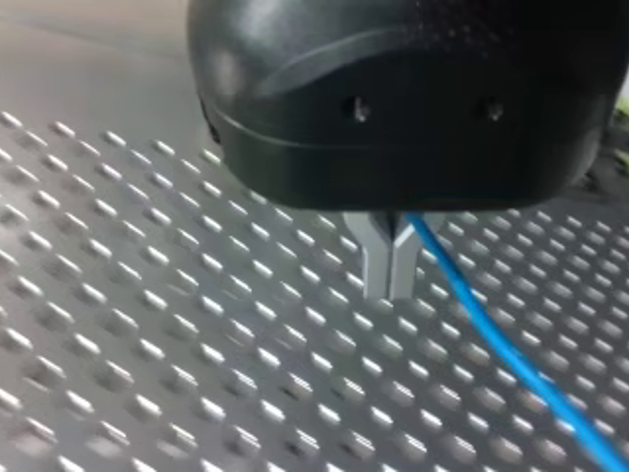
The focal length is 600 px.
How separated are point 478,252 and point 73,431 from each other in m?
0.192

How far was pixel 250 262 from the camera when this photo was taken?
0.791 ft

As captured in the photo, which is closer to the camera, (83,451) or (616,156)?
(83,451)

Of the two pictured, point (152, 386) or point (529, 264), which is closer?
point (152, 386)

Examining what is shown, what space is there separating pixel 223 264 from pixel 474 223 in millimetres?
135

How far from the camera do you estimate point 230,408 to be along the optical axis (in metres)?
0.199

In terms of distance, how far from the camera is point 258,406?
0.202 m

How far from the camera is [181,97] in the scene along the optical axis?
0.968 feet

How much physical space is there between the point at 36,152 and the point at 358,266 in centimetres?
13.8

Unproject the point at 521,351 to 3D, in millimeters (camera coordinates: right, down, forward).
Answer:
(90, 50, 253)

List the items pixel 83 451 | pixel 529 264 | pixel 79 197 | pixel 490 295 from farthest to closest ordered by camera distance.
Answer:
pixel 529 264 > pixel 490 295 > pixel 79 197 > pixel 83 451

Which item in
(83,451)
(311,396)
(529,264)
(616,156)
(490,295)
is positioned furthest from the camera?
(616,156)

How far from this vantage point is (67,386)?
0.618ft

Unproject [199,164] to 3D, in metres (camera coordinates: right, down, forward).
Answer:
(-0.051, -0.032, 0.268)

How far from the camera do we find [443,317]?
9.95 inches

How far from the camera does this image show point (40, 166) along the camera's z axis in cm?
24.2

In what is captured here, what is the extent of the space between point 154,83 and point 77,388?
161 mm

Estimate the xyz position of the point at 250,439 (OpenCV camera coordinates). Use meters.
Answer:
(-0.021, 0.066, 0.194)

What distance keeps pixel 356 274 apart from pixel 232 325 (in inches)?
2.40

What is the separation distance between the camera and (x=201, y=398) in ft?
0.650

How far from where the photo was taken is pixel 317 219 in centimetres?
26.8

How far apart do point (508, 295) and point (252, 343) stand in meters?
0.127
